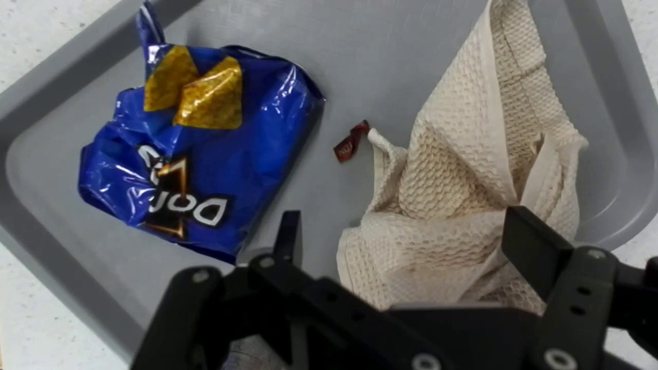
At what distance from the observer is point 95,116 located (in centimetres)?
24.6

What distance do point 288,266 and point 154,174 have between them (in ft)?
0.397

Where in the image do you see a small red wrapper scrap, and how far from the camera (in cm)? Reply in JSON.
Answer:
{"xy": [351, 142], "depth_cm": 25.2}

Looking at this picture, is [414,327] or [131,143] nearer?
[414,327]

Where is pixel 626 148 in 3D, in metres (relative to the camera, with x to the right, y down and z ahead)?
(0.199, -0.025, 0.255)

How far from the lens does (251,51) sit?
0.757 ft

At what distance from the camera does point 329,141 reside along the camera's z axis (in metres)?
0.252

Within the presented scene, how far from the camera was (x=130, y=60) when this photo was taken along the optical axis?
235mm

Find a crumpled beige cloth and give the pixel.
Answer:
(452, 169)

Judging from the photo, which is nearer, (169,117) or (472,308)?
(472,308)

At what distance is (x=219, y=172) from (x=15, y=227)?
0.545 feet

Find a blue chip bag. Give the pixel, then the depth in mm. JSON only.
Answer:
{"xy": [257, 149], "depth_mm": 220}

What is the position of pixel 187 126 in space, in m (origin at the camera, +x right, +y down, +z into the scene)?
(-0.074, -0.030, 0.193)

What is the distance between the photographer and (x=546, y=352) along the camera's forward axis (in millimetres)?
73

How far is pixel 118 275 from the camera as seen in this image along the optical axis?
28.5cm

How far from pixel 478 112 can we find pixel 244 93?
0.119 meters

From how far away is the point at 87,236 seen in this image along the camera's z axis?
274mm

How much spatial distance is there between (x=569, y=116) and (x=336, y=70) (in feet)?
0.513

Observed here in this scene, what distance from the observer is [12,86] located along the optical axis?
0.229 meters

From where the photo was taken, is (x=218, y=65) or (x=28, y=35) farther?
(x=28, y=35)
